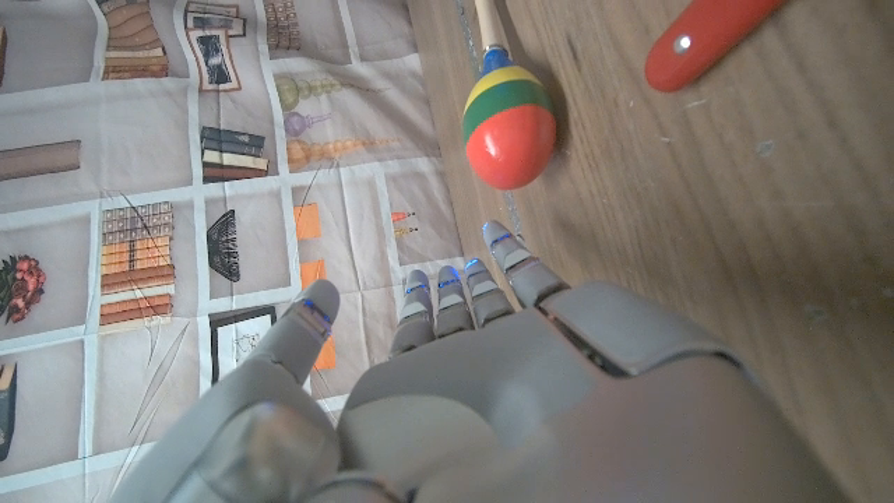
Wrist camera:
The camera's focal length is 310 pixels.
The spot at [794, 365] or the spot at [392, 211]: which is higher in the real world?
the spot at [392, 211]

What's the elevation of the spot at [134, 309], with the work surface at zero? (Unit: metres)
0.507 meters

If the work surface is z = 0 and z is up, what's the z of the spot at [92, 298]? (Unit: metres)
0.563 meters

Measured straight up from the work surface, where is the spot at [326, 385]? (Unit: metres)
0.250 meters

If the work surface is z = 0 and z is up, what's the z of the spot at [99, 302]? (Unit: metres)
0.554 meters

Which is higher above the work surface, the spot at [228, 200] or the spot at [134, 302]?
the spot at [134, 302]

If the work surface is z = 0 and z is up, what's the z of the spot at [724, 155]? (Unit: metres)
0.000 meters

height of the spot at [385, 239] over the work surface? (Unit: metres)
0.124 meters

